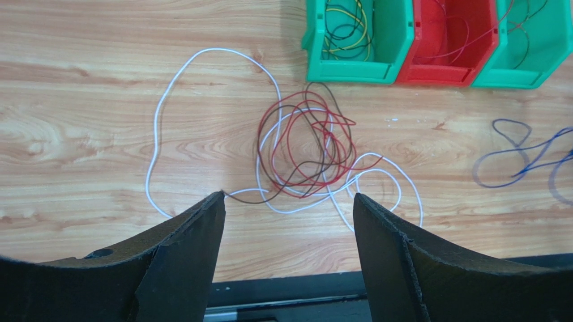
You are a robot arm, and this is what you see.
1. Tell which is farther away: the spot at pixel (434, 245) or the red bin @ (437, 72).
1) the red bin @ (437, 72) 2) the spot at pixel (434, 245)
1
